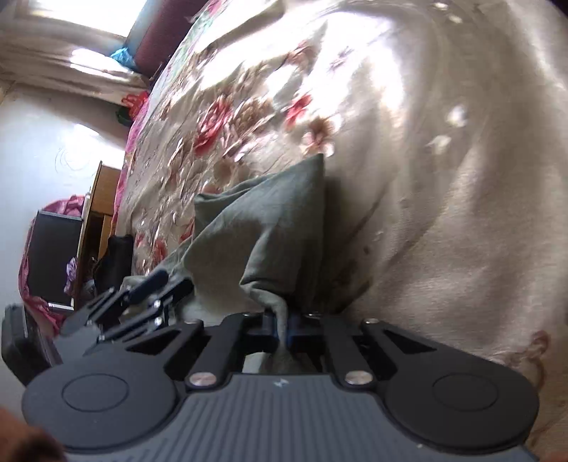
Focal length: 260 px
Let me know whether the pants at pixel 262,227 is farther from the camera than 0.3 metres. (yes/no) no
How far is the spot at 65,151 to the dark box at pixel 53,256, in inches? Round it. 40
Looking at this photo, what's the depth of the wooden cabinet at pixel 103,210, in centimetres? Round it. 138
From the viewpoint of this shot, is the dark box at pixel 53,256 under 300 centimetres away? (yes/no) yes
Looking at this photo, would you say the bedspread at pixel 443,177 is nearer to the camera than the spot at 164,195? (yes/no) yes
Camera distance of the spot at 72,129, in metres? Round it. 1.73
